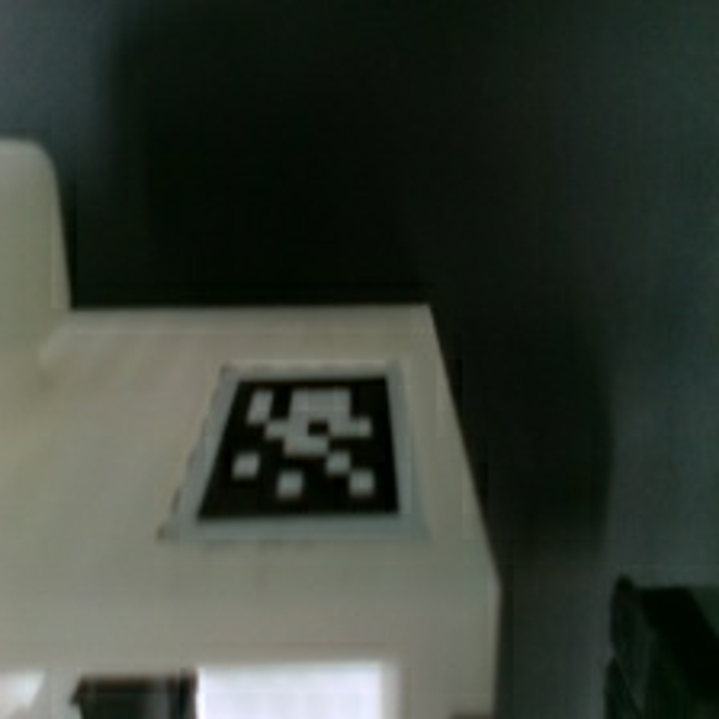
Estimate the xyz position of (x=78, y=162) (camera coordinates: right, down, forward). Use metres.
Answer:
(-0.043, -0.016, 0.077)

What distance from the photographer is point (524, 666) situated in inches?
3.78

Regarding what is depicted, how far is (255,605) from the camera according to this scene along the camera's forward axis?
0.042 meters

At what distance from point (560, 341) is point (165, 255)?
0.210 ft

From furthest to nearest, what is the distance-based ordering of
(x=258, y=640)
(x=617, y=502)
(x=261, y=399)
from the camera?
1. (x=617, y=502)
2. (x=261, y=399)
3. (x=258, y=640)

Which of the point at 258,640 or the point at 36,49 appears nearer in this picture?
the point at 258,640

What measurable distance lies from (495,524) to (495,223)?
0.031 meters

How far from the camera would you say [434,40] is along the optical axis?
2.93 inches

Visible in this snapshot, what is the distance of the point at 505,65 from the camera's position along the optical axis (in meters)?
0.075

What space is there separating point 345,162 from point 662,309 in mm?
53

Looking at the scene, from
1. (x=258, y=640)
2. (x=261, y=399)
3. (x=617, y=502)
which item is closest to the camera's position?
(x=258, y=640)

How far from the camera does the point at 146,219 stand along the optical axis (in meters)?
0.079

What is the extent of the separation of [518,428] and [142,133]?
0.066m

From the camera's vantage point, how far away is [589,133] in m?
0.077

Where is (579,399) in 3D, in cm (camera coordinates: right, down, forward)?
(3.6, 0.4, 8.6)

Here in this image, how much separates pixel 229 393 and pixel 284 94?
27mm

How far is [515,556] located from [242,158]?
6.1cm

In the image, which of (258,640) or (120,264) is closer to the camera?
(258,640)

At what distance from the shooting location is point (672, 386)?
0.085 meters

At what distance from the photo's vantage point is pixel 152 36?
74mm

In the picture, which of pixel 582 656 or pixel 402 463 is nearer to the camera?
pixel 402 463

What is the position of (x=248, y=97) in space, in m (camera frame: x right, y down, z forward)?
(-0.017, -0.021, 0.076)

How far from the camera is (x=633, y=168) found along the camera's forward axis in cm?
7.8
